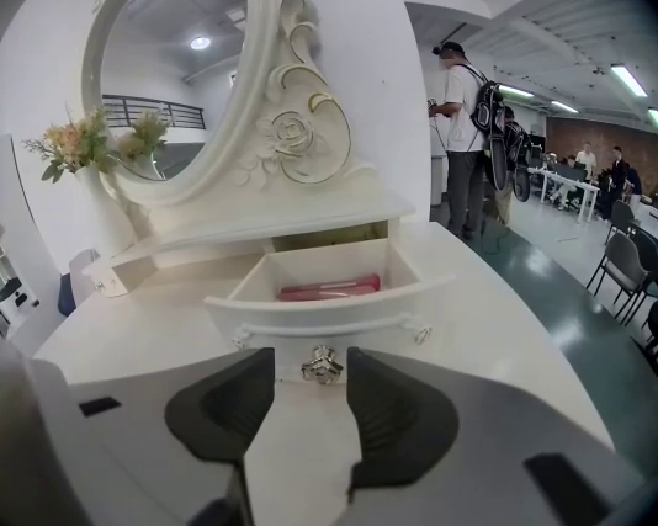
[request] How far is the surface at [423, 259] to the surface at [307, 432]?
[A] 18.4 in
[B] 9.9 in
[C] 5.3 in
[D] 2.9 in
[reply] B
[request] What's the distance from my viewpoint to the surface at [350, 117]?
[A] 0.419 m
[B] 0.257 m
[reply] B
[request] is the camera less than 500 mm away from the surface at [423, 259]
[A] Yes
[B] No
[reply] A
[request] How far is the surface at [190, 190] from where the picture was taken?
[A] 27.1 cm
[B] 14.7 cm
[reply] A
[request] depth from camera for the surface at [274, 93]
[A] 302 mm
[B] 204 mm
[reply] B
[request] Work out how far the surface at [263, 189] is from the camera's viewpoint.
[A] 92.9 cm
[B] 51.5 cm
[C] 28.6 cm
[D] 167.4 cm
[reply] C
